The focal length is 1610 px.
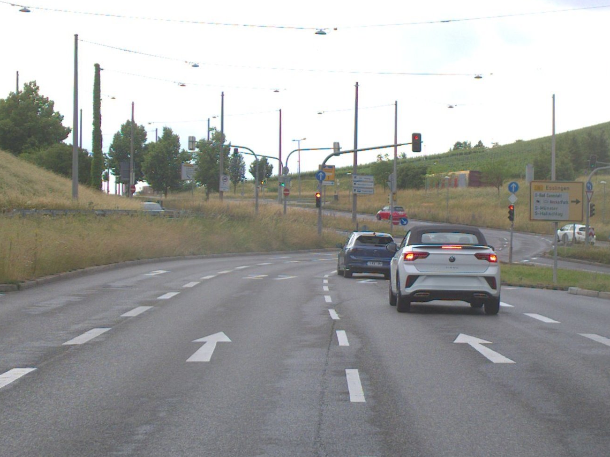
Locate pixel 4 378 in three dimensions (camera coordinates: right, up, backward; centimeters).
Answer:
(-278, -138, -1491)

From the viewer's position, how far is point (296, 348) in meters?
18.2

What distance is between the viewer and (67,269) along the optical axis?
39.1 meters

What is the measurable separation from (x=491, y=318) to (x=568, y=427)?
13395mm

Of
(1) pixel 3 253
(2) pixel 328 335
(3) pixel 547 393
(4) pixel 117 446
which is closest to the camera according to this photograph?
(4) pixel 117 446

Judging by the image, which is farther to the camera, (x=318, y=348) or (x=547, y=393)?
(x=318, y=348)

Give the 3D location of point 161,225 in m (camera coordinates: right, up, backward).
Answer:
(-5.68, 0.10, -63.57)

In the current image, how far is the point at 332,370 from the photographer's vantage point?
51.4 ft

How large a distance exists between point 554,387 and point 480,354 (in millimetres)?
3523

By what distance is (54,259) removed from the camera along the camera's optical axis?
125ft

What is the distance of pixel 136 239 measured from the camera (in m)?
52.7

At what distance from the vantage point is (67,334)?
2011 centimetres

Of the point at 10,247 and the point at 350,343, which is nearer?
the point at 350,343

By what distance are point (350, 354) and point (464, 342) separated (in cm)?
238

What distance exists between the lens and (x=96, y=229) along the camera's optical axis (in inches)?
2016

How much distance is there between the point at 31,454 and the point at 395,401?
378cm

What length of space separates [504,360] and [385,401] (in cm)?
414

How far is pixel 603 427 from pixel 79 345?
8503mm

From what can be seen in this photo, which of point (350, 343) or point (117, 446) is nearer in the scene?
point (117, 446)

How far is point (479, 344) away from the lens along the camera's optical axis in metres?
19.0

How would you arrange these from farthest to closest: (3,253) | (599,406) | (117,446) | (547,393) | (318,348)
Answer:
(3,253) > (318,348) > (547,393) > (599,406) > (117,446)

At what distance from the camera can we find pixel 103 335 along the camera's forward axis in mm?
20209

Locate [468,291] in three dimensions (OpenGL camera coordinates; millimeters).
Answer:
(2733, -1055, -26894)
